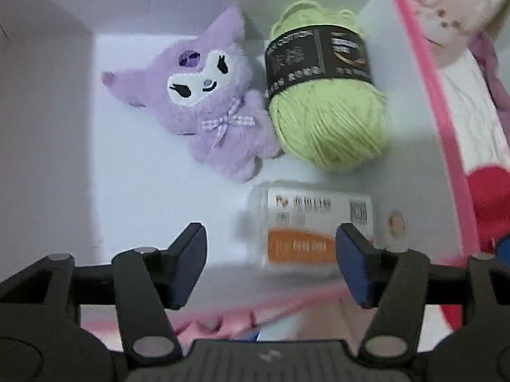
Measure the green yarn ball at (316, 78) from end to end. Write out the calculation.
True span ≈ 12.6 cm
Endpoints: (290, 4), (349, 169)
Apparent span = √((349 − 290)² + (169 − 4)²) = 175 px
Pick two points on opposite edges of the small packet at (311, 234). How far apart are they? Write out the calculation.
True span ≈ 5.3 cm
Endpoints: (311, 185), (311, 266)
Apparent span = 266 − 185 = 81 px
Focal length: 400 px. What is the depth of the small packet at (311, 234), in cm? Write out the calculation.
Distance from the camera = focal length × true span ÷ apparent span = 400 × 5.3 ÷ 81 = 26.2 cm
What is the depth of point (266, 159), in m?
0.28
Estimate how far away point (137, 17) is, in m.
0.27
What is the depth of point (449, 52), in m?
0.36
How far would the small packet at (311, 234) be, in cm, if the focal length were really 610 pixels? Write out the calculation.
Distance from the camera = focal length × true span ÷ apparent span = 610 × 5.3 ÷ 81 = 39.9 cm
